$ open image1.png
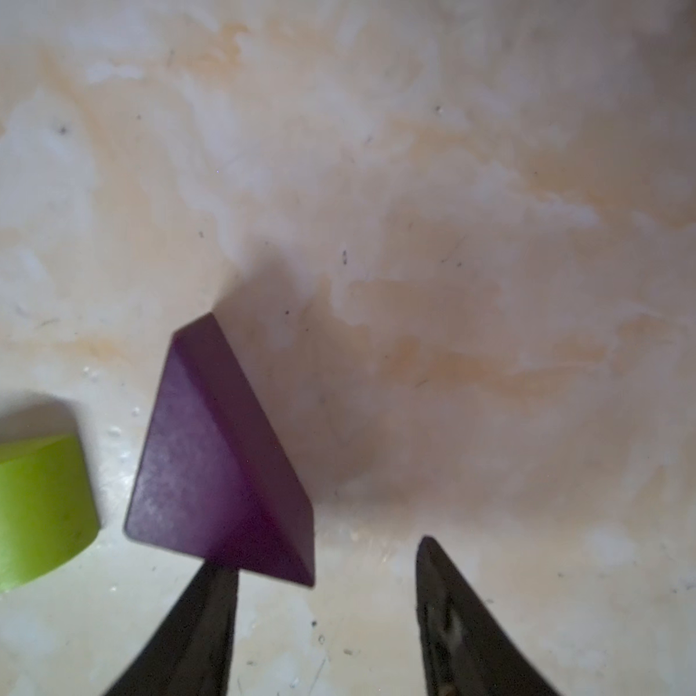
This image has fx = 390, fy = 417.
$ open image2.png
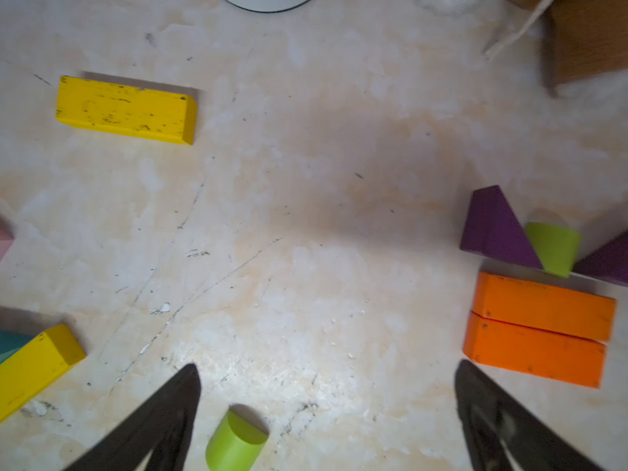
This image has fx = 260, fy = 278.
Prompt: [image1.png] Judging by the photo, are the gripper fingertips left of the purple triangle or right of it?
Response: right

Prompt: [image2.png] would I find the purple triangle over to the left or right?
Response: right

